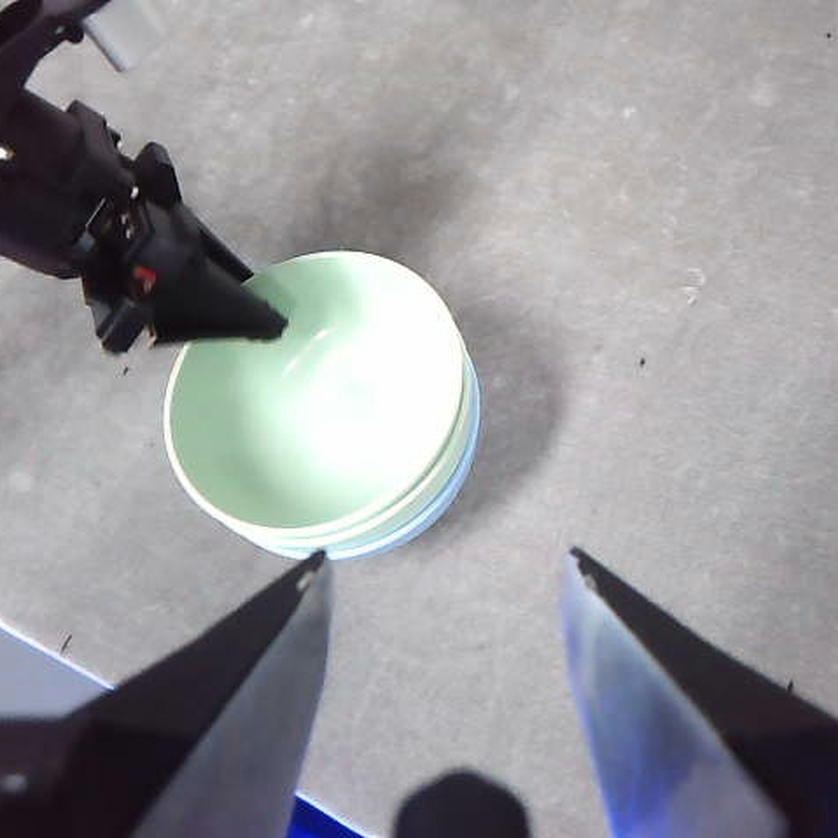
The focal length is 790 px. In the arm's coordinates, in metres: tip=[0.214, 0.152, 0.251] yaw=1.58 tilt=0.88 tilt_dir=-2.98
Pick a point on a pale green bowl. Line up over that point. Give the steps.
Pale green bowl: at (298, 436)
Going straight down, the gripper lands at: (545, 739)
Gap right in the image ≈ -0.115 m
Gap up in the image ≈ 0.141 m
Image right, in the arm's axes = (cos(yaw), sin(yaw)) = (cos(1.58), sin(1.58)) = (-0.009, 1.000)
Image up, in the arm's axes = (-sin(yaw), cos(yaw)) = (-1.000, -0.009)
Move = gap right × image right + gap up × image up = -0.115 × (-0.009, 1.000) + 0.141 × (-1.000, -0.009) = (-0.140, -0.116) m
Target = tip + move = (0.214, 0.152) + (-0.140, -0.116) = (0.074, 0.036) m
Length of the move = √((-0.140)² + (-0.116)²) = 0.182 m
Lined up before moving (within 0.02 m)? 0.182 ≥ 0.02, so no
